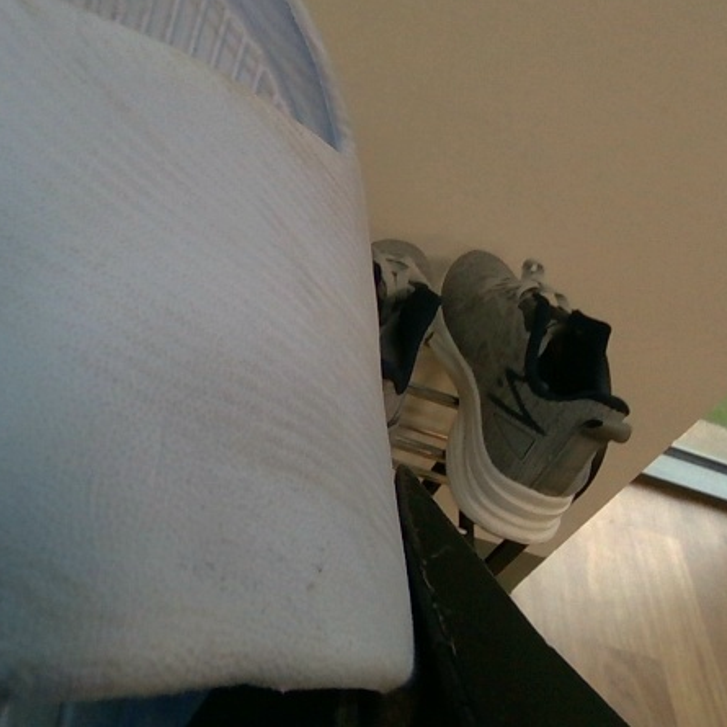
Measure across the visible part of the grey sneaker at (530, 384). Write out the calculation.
Physical span ≈ 15.3 cm
Endpoints: (517, 277), (550, 537)
Apparent span = √((550 - 517)² + (537 - 277)²) = 262 px
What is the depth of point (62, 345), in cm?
6.0
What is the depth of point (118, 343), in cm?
6.1
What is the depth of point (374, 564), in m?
0.07
